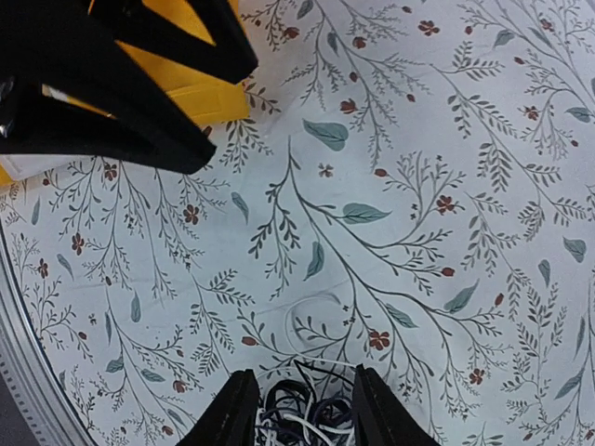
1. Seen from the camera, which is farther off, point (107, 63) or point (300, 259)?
Point (300, 259)
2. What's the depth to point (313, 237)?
21.5 centimetres
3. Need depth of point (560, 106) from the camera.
19.4 centimetres
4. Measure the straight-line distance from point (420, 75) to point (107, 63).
21.4 centimetres
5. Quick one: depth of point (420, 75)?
20.8 centimetres
